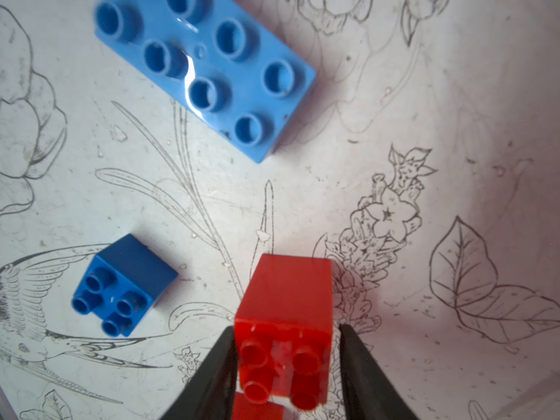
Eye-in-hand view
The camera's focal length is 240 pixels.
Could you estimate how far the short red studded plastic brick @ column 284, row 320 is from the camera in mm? 79mm
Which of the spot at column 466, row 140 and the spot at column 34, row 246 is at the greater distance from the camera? the spot at column 34, row 246
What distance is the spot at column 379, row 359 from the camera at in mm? 120mm
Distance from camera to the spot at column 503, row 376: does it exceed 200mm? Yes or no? no
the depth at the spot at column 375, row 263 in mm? 103mm
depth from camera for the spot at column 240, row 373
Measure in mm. 85mm
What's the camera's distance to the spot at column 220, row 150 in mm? 99mm
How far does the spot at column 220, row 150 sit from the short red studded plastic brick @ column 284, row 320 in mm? 66mm
